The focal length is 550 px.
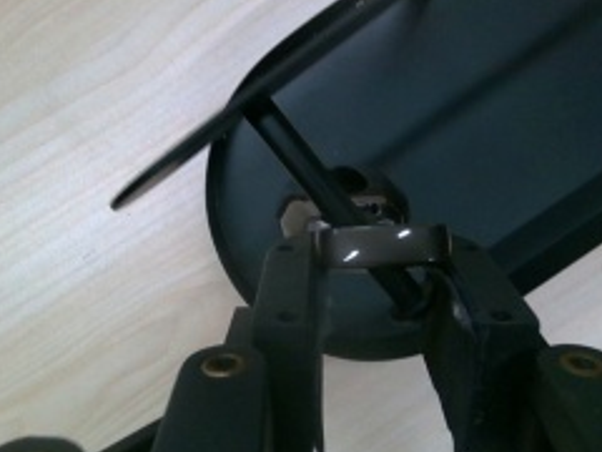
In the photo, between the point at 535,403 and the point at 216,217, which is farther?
the point at 216,217

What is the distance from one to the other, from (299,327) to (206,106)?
0.652ft

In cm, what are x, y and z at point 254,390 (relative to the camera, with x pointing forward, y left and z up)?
(6.6, 0.6, -2.0)

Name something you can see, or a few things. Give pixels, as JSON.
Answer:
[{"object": "thin black rod", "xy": [304, 174]}]

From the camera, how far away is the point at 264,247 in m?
0.27

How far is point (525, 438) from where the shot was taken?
0.244 feet

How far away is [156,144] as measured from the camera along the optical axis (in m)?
0.26

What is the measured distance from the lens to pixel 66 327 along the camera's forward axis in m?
0.27

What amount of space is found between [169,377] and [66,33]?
16.8 centimetres

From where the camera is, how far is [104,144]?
257 millimetres

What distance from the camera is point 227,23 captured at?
0.25 meters

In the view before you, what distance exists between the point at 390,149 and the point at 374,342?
0.316ft

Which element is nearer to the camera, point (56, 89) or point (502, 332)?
point (502, 332)

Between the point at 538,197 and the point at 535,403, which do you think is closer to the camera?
the point at 535,403

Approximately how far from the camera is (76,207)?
26.0 centimetres

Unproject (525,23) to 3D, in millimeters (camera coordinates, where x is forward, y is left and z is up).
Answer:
(255, -106, 95)

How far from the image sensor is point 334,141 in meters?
0.26

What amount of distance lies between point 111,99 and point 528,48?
196mm
